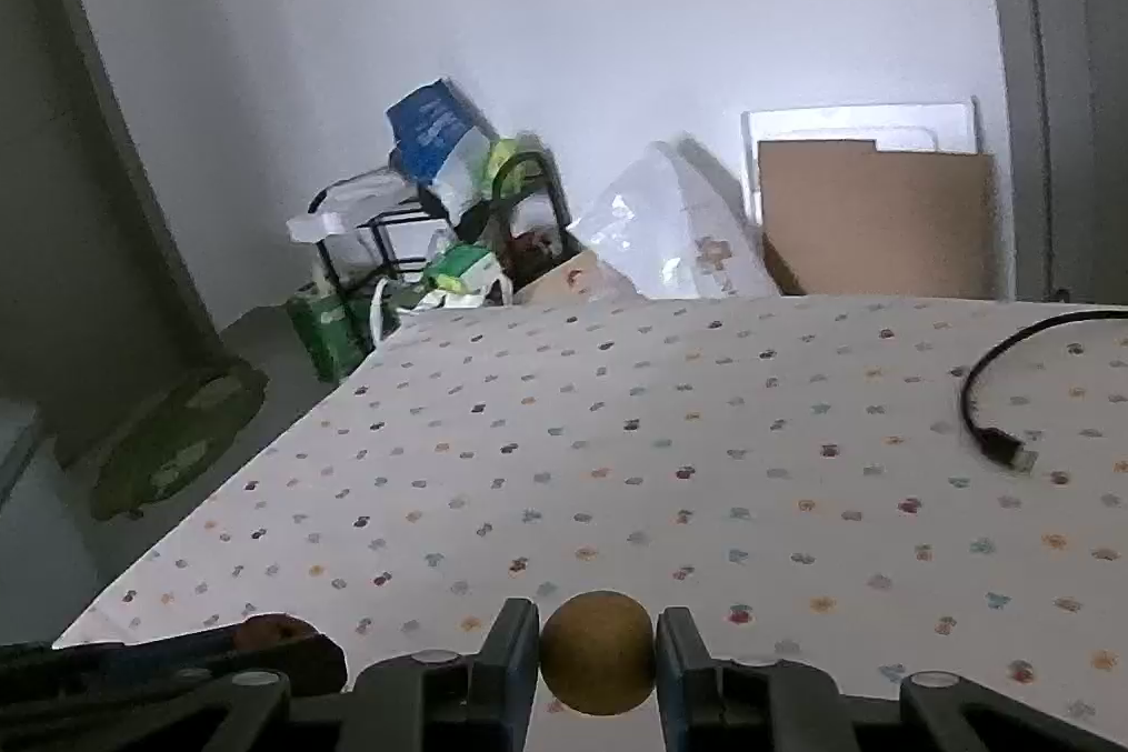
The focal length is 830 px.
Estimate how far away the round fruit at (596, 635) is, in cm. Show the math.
Real span ≈ 2.0 cm
Endpoints: (596, 591), (596, 717)
Apparent span = 717 - 591 = 126 px
Depth = focal length · real span / apparent span = 830 · 2.0 / 126 = 13.2 cm
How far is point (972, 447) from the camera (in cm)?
29.6
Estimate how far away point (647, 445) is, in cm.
35.4
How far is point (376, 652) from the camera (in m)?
0.288
